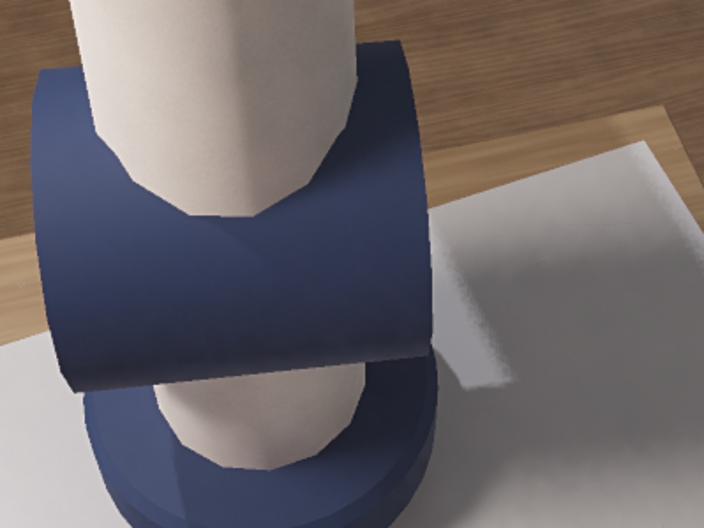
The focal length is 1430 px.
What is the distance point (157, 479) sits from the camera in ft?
1.560

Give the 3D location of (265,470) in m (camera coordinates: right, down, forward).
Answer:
(-0.028, 0.068, 0.476)

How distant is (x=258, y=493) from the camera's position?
1.548 feet

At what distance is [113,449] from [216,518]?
43 millimetres

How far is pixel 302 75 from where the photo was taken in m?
0.349

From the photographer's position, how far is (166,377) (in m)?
0.404

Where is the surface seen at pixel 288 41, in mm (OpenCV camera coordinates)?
(-15, -53, 340)

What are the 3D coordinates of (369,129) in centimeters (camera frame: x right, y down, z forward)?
(0.5, -3.5, 37.5)

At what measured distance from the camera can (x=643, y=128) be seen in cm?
60.0

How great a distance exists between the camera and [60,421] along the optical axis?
528 millimetres

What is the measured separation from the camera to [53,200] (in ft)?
1.213

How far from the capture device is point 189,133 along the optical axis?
0.352m

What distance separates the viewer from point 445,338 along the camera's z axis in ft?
1.784
